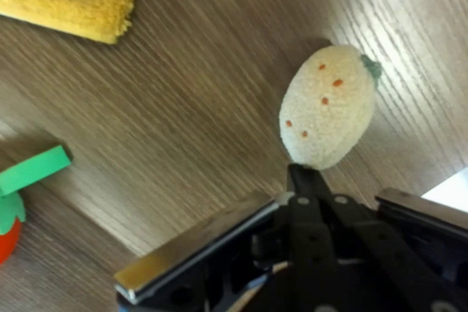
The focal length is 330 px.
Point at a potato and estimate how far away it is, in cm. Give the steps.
Location: (329, 107)
Endpoints: (307, 166), (349, 45)
Span in the image = √((349 − 307)² + (166 − 45)²) = 128 px
Real span ≈ 5.7 cm
Distance from the camera = focal length × real span / span in the image = 330 × 5.7 / 128 = 14.7 cm
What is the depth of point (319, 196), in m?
0.131
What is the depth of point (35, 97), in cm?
16.1
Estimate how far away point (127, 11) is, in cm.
14.4
